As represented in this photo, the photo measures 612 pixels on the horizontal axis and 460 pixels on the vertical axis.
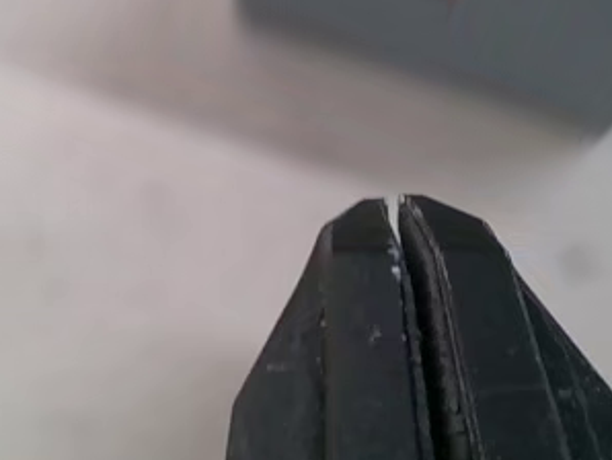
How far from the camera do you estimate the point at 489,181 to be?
0.140m

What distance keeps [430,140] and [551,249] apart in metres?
0.028

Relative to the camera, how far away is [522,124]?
14.6cm

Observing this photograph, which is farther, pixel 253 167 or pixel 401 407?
pixel 253 167

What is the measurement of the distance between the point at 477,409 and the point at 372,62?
0.312 feet

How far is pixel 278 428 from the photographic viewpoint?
63mm

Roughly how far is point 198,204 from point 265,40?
1.45 inches

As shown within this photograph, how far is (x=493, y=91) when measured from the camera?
14.3 cm

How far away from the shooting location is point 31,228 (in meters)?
0.127

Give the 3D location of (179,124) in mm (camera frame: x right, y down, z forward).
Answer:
(-22, -18, 139)

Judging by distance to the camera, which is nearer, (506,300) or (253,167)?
(506,300)

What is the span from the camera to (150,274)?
0.125m

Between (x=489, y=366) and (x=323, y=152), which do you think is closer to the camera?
(x=489, y=366)

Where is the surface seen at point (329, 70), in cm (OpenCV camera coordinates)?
(0.4, -2.9, 14.7)

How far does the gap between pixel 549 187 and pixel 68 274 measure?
8.2cm

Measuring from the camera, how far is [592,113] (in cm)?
14.2

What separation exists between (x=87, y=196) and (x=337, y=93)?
4.8 cm

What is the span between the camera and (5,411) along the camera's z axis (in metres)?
0.114

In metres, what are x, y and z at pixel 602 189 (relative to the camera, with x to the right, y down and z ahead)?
(0.053, -0.007, 0.142)

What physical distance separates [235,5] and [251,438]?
10.1cm

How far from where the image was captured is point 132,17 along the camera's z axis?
148mm
